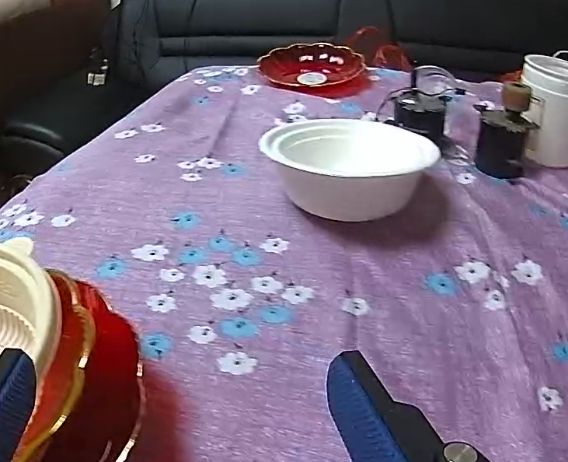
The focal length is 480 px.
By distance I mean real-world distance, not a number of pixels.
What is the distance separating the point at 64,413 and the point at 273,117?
47.9cm

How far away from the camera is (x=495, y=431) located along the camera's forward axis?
22.9cm

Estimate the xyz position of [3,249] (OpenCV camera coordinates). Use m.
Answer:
(-0.137, 0.009, 0.206)

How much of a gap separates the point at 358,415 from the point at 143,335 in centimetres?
21.7

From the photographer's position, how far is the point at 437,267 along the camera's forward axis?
34.3 centimetres

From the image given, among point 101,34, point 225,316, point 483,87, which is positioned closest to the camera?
point 225,316

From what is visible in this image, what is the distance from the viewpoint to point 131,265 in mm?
348

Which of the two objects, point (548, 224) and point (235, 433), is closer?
point (235, 433)

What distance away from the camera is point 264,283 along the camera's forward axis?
334 millimetres

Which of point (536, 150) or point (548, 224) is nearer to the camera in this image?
point (548, 224)

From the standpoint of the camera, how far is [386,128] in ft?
1.438

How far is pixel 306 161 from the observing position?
429 millimetres

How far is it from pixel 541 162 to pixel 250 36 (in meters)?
1.209

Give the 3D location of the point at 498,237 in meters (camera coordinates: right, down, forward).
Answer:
(0.180, 0.006, 0.370)

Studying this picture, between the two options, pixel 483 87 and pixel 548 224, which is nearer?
pixel 548 224

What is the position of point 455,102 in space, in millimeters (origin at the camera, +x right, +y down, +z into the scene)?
(193, -136, 487)

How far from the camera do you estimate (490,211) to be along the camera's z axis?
40.1 cm

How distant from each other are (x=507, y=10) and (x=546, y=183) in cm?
118.1

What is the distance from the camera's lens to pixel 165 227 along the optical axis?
387 mm

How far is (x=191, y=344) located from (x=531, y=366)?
217mm

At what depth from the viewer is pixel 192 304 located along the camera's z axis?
1.031 ft

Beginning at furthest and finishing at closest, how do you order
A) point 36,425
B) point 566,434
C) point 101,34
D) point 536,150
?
point 101,34 → point 536,150 → point 566,434 → point 36,425

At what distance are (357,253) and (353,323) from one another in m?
0.071
